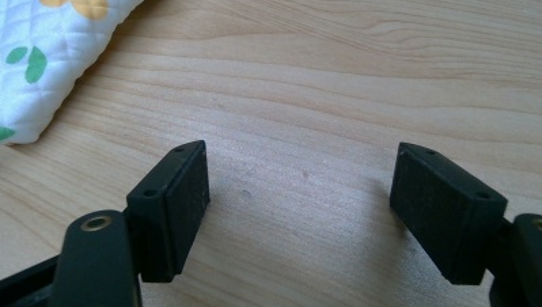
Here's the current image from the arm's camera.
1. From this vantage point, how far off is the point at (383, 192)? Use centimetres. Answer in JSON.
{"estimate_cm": 10.5}
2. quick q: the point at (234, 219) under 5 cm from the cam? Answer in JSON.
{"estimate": false}
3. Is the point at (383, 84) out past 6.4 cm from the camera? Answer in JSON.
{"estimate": true}
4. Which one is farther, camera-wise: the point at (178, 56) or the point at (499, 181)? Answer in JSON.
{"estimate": "point at (178, 56)"}
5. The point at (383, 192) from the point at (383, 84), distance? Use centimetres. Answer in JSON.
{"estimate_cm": 5.1}
